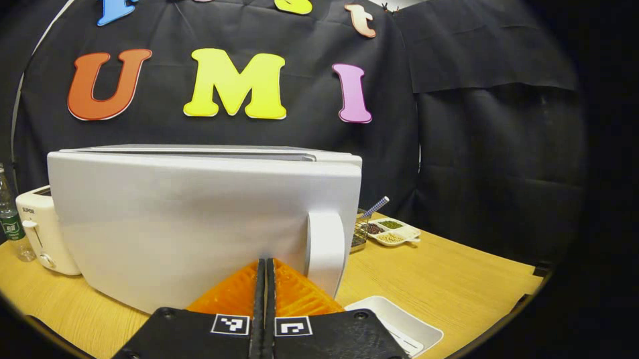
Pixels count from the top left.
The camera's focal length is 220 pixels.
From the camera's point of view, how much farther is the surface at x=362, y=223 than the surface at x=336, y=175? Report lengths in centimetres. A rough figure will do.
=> about 34 centimeters
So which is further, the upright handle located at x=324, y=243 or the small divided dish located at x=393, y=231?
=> the small divided dish
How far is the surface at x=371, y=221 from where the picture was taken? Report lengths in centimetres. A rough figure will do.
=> about 62 centimeters
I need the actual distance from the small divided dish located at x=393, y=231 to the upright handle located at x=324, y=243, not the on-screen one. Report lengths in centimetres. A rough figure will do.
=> about 48 centimeters
